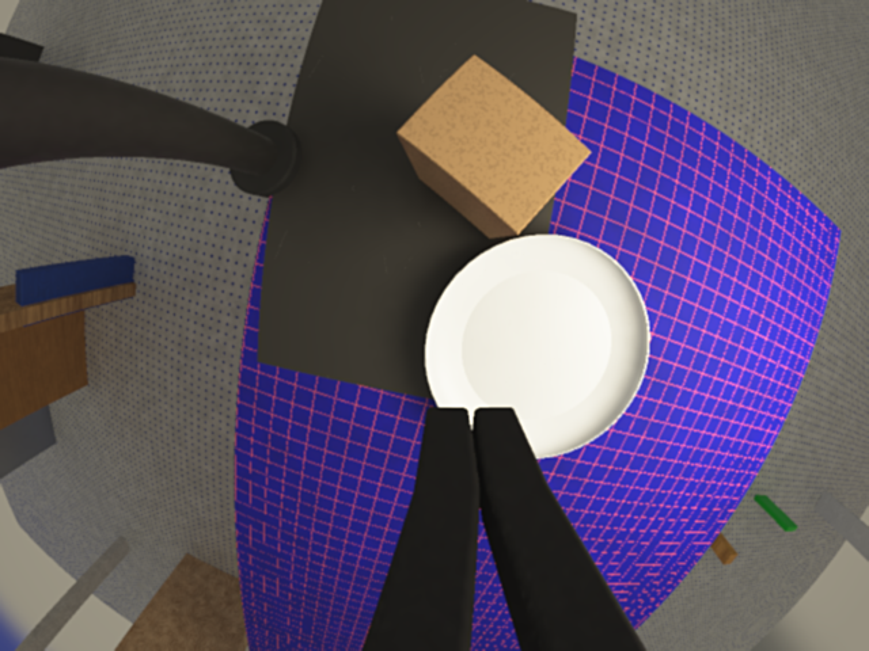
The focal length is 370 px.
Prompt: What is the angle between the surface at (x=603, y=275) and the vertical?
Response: 63 deg

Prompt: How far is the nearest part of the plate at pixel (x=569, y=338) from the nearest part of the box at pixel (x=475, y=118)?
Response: 1 cm

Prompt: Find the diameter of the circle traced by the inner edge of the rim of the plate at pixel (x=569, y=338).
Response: 25 cm

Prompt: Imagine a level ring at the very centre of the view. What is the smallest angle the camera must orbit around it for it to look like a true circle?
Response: 13 deg

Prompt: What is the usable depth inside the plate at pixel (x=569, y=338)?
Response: 3 cm

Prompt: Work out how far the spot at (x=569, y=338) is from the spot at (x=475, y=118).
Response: 27 cm

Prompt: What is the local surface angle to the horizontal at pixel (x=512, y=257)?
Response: 27 deg

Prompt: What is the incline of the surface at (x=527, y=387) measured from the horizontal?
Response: 0 deg

